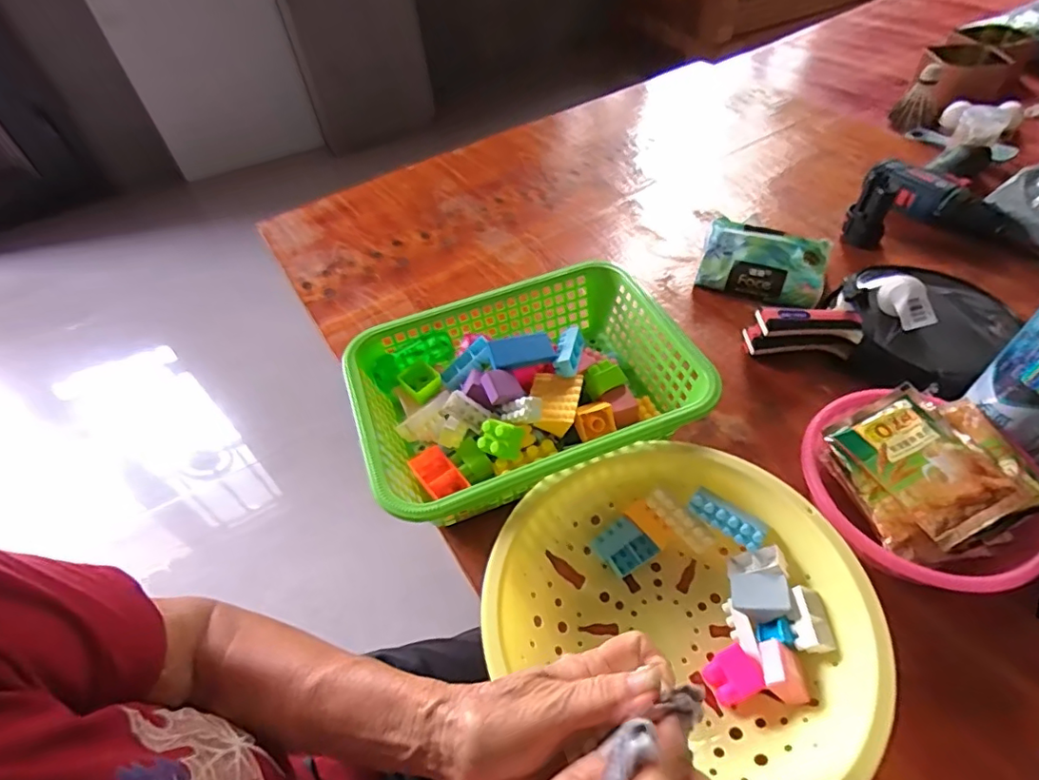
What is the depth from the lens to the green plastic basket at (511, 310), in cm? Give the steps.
Edge pixels: (366, 475), (715, 368)
Actual span across the view ≈ 34.5 cm
Span in the image = √((715 - 366)² + (475 - 368)²) = 365 px
Focal length ≈ 550 px
Distance = focal length · actual span / span in the image = 550 · 34.5 / 365 = 52.0 cm
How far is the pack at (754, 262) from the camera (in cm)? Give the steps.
Edge pixels: (703, 250), (826, 277)
Actual span across the view ≈ 14.5 cm
Span in the image = √((826 - 703)² + (277 - 250)²) = 126 px
Distance = focal length · actual span / span in the image = 550 · 14.5 / 126 = 63.3 cm
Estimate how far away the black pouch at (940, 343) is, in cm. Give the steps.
Edge pixels: (823, 301), (1010, 340)
Actual span across the view ≈ 19.2 cm
Span in the image = √((1010 - 823)² + (340 - 301)²) = 191 px
Distance = focal length · actual span / span in the image = 550 · 19.2 / 191 = 55.3 cm
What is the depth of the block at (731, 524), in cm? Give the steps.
Edge pixels: (691, 496), (764, 542)
Actual span across the view ≈ 6.7 cm
Span in the image = √((764 - 691)² + (542 - 496)²) = 86 px
Distance = focal length · actual span / span in the image = 550 · 6.7 / 86 = 42.8 cm
